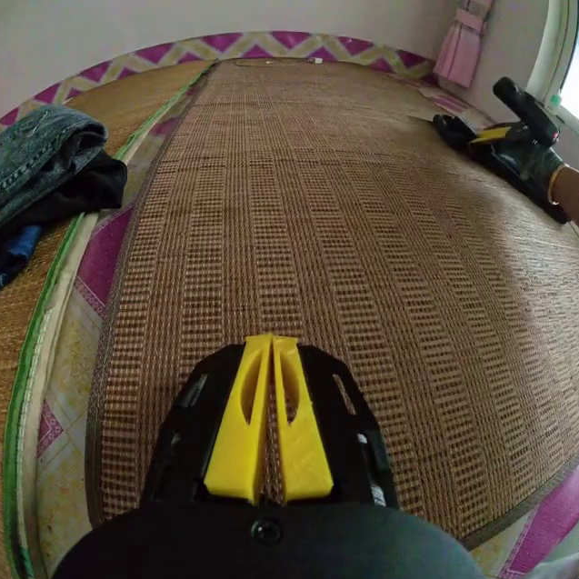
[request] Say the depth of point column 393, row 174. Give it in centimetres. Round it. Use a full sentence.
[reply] The range from the camera to point column 393, row 174 is 37 cm.
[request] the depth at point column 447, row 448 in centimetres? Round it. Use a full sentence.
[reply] In camera coordinates, point column 447, row 448 has a depth of 15 cm.
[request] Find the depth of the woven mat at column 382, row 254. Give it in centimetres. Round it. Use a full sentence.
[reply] The woven mat at column 382, row 254 is at a depth of 26 cm.
